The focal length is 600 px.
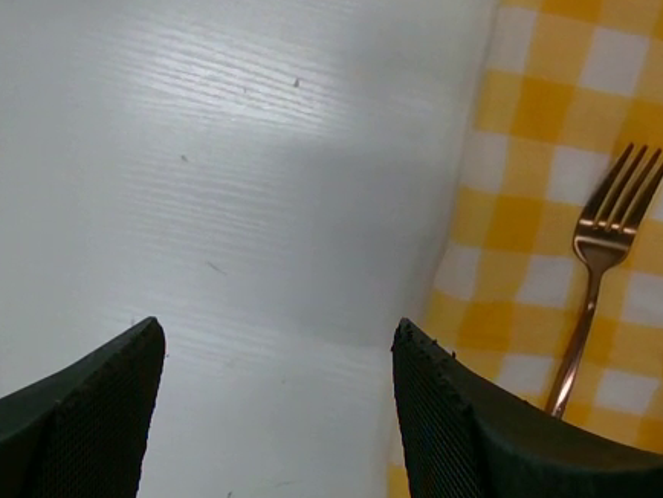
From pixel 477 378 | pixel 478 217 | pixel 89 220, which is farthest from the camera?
pixel 89 220

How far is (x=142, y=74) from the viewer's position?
10.97 inches

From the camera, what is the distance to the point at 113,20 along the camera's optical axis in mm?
273

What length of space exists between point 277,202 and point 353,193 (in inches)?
1.46

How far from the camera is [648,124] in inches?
10.67

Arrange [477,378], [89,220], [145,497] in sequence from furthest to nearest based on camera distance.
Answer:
[145,497] → [89,220] → [477,378]

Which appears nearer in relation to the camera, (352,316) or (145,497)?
(352,316)

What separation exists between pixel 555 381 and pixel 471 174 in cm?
11.3

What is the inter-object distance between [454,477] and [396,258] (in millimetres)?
210

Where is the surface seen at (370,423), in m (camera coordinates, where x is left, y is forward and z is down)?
(-0.020, 0.318, 0.093)

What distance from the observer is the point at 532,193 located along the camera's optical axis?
27.5 centimetres

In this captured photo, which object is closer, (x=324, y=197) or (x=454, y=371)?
(x=454, y=371)

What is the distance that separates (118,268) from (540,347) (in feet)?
0.701

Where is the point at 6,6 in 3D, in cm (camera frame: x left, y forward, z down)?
(15.2, 27.3, -11.4)

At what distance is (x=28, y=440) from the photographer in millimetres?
75

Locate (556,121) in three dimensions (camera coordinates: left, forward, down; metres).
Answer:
(-0.098, 0.268, -0.056)

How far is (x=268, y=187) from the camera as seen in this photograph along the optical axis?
28.9 centimetres

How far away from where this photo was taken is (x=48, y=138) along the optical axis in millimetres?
288

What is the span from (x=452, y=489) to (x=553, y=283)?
0.219 metres

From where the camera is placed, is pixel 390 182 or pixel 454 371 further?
pixel 390 182

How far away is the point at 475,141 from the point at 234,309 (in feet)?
0.467

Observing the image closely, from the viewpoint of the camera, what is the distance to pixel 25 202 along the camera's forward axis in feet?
0.971

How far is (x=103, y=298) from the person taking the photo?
307 mm
